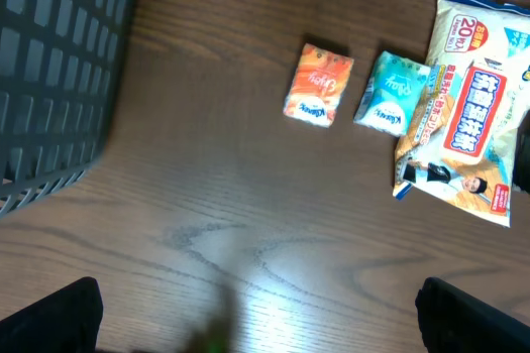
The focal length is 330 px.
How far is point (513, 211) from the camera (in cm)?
37.0
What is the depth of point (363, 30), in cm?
35.2
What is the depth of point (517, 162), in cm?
34.4
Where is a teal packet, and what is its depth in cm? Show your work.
Pixel: (400, 76)
Opposite edges: (379, 129), (406, 58)
Size in pixels = sqrt((406 - 379)^2 + (129 - 58)^2) = 76 px
Actual size ≈ 7.4 cm
Distance = focal length * actual size / size in pixels = 330 * 7.4 / 76 = 32.1 cm
